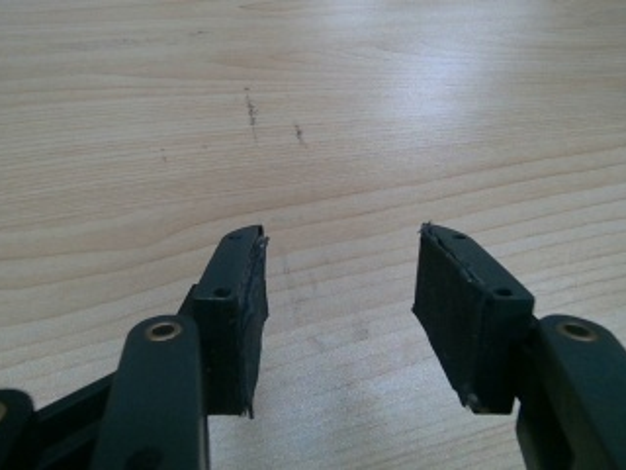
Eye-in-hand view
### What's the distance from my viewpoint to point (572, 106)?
Estimated at 23 cm.

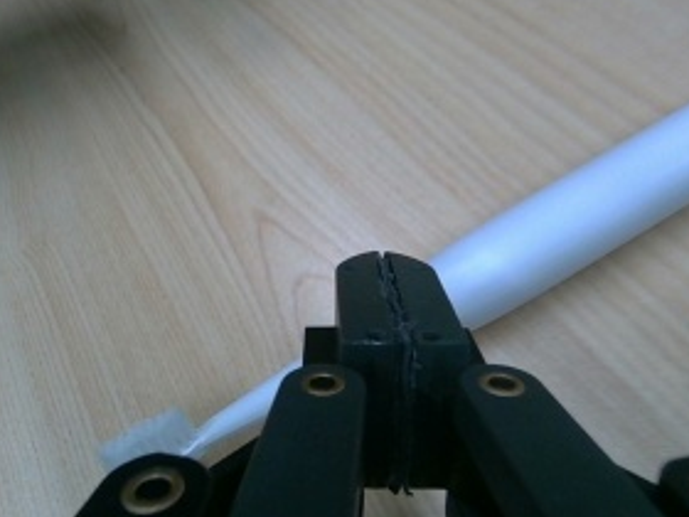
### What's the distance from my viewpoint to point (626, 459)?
Estimated at 13 cm.

